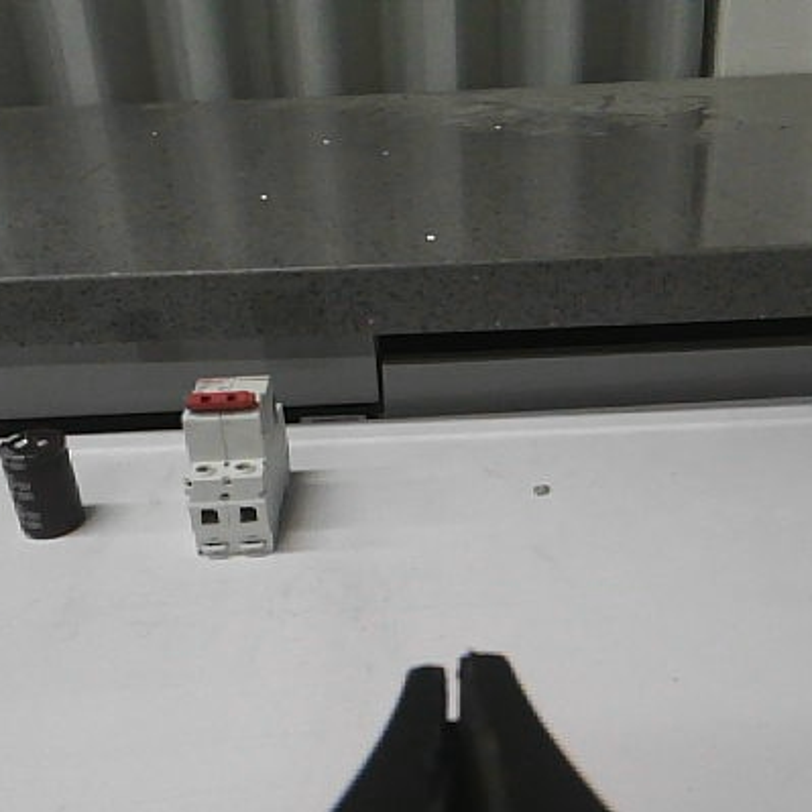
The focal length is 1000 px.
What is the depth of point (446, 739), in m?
0.093
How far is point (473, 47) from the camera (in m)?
1.075
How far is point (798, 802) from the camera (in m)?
0.328
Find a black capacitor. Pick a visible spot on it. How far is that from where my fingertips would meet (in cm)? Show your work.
Where the fingertips would meet: pixel (475, 740), depth: about 11.7 cm
Black capacitor: pixel (37, 462), depth: about 46.7 cm
Ahead = object depth - fingertip depth = 46.7 - 11.7 = 35.0 cm
Right of the fingertips: about -19.4 cm
Down from the fingertips: about -3.3 cm
Total distance = sqrt(ahead^2 + right^2 + down^2) = sqrt(35.0^2 + (-19.4)^2 + (-3.3)^2) = 40.2 cm
